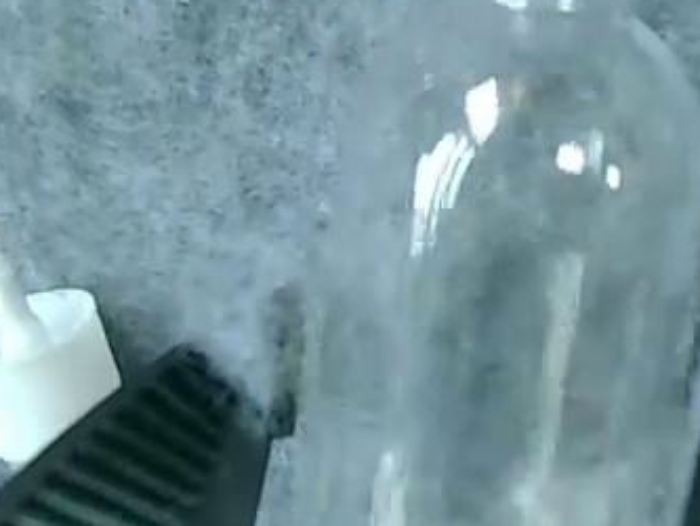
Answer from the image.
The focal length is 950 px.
camera range to the point at 74,7 - 13.4 centimetres
the point at 13,278 depth estimate - 14.8 centimetres
the point at 244,55 distance from viewpoint - 13.2 centimetres
3D dist the point at 244,55 to the point at 120,337 - 5.2 centimetres
